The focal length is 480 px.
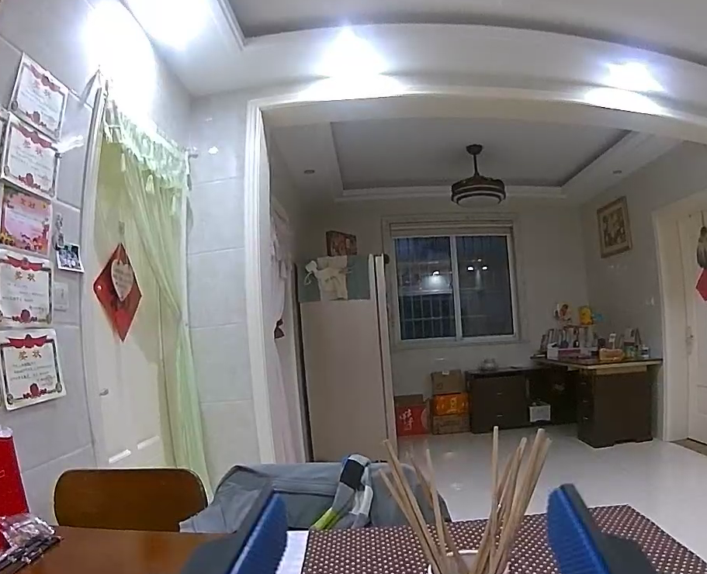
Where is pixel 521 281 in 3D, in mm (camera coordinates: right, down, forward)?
(1844, -99, 5075)

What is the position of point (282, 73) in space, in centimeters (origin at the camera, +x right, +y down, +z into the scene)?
(-41.8, -119.6, 245.2)

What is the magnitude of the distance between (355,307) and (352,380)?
1.990 ft

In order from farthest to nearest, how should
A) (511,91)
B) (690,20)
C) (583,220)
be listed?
(583,220)
(511,91)
(690,20)

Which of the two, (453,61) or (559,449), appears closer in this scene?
(453,61)

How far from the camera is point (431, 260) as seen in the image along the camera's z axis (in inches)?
205.25

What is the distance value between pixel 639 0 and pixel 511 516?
248.4 cm

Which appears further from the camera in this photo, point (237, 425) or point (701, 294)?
point (701, 294)

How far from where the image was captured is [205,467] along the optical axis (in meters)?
2.294

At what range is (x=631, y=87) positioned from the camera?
2.426 metres

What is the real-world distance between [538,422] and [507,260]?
5.999ft

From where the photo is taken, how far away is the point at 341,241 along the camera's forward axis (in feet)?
14.182

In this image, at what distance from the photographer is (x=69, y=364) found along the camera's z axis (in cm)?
131.6

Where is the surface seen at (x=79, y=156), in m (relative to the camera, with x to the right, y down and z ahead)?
(-0.954, -0.489, 1.425)

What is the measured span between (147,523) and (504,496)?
0.832 meters

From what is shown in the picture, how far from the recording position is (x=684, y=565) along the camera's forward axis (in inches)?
17.60

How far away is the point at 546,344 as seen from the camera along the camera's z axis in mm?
4916

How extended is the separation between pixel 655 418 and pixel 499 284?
7.447ft

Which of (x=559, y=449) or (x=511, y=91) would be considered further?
(x=559, y=449)

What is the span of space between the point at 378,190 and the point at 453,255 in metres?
1.104

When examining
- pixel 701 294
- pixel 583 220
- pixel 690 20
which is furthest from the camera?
pixel 583 220

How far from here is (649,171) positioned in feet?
11.951

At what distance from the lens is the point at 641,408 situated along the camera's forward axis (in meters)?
3.461
